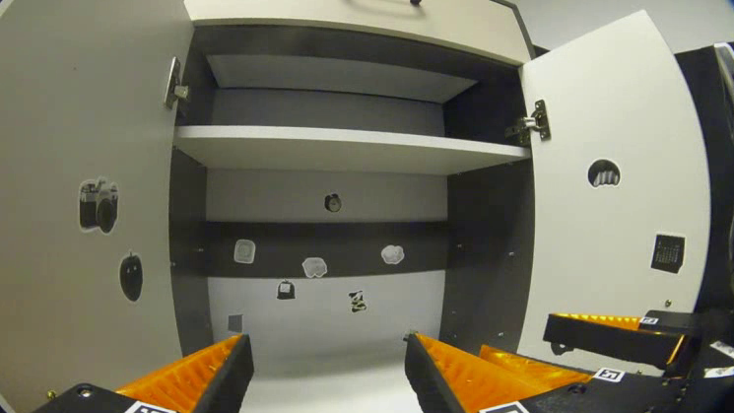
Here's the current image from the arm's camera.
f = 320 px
checking depth order, the surface at x=451, y=316 or the surface at x=274, y=377 nearer the camera?
[A] the surface at x=451, y=316 [B] the surface at x=274, y=377
Answer: B
If I drew a straight line from the surface at x=510, y=376 to the surface at x=163, y=305, how long would it be?
[A] 291 millimeters [B] 523 millimeters
Answer: A
In the actual world, the surface at x=318, y=210 is how far from the surface at x=242, y=176?
[A] 158 millimeters [B] 74 millimeters
Answer: A
Work out whether the surface at x=525, y=197 or the surface at x=242, y=176 is the more distant one.
[A] the surface at x=525, y=197 [B] the surface at x=242, y=176
Answer: B
How much more remote from the camera is the surface at x=318, y=210 than the surface at x=163, y=305?
[A] 572 millimeters [B] 341 millimeters
Answer: B
The surface at x=510, y=376: more than 200 millimeters from the lens or not?
[A] Yes [B] No
Answer: B
